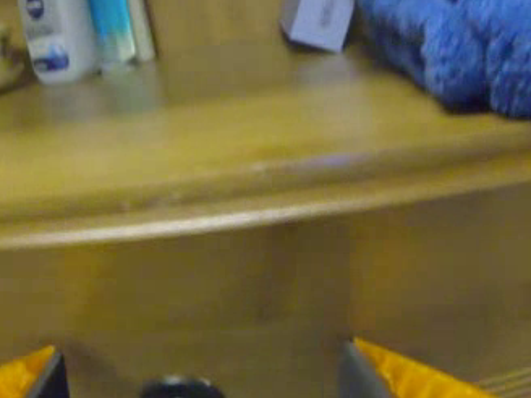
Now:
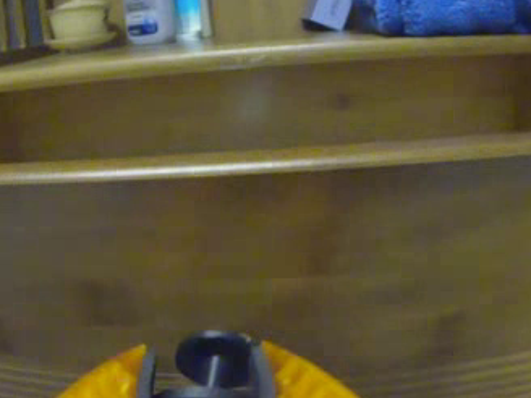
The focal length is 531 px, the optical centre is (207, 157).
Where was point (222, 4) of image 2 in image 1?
[166, 11]
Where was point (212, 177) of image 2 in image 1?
moved
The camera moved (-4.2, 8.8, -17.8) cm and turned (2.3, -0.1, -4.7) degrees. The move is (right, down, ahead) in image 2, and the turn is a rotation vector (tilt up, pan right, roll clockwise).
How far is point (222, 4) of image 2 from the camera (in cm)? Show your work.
Match in image 1: (166, 11)
Lens distortion: too large to triangulate
Estimated depth ≈ 64.5 cm
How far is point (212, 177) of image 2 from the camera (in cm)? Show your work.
Match in image 1: it moved, so can't triangulate
Estimated depth ≈ 13.1 cm
